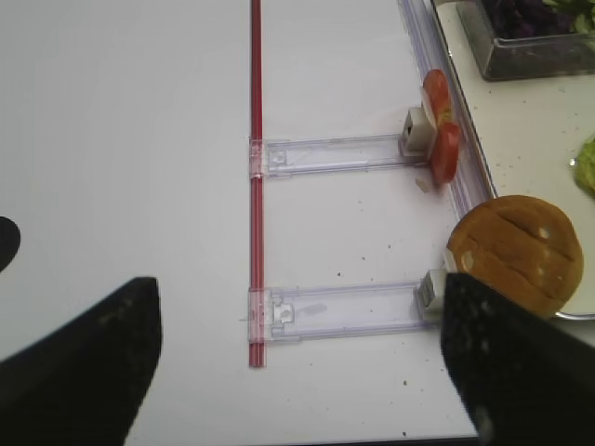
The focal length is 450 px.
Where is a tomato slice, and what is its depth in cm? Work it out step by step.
Pixel: (444, 153)
Endpoints: (440, 183), (449, 122)
Apparent span = √((449 - 440)² + (183 - 122)²) = 62 px
True span ≈ 4.7 cm
Depth = focal length × true span / apparent span = 450 × 4.7 / 62 = 34.1 cm
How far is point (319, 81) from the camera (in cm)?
44.8
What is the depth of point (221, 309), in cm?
33.3
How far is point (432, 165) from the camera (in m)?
0.365
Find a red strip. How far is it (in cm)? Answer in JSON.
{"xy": [257, 236], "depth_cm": 36.3}
